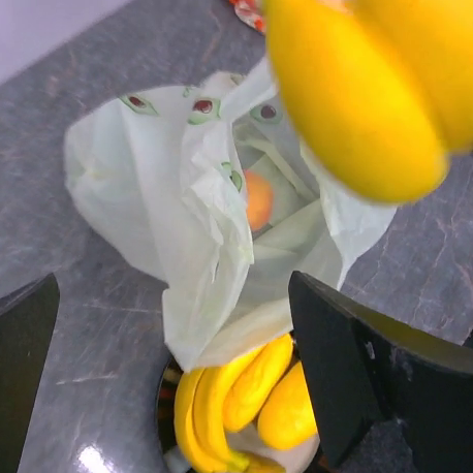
1. If a curtain were drawn across the photo starting from the left edge, would the plastic bag near (156,160) be hidden before the centre is?
yes
2. Measuring x from the photo's centre, increasing to the left, is the plastic bag near (156,160)'s horizontal error positive or negative?
positive
